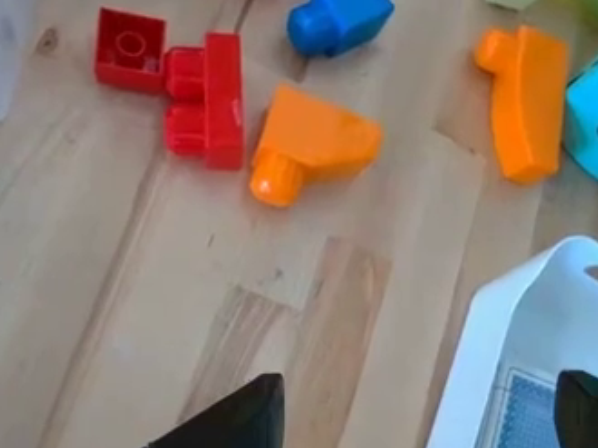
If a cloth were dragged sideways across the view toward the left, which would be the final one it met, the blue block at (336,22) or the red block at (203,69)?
The red block
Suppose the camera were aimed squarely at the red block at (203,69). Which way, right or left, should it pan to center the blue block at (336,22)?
Right
